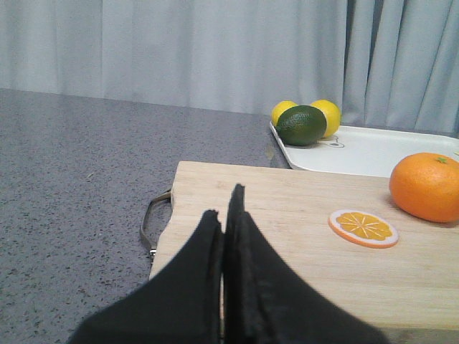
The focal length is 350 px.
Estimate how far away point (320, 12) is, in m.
0.720
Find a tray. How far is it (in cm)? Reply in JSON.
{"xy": [357, 150], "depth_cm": 58.4}
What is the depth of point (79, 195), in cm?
34.7
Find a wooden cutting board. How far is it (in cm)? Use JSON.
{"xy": [402, 286], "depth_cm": 24.3}
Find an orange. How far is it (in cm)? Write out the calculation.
Position in the image: (424, 179)
Endpoints: (424, 153), (424, 218)
Size in pixels = 218 − 153 = 65 px
Actual size ≈ 6.6 cm
Distance = focal length × actual size / size in pixels = 350 × 6.6 / 65 = 35.5 cm
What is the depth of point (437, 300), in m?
0.233
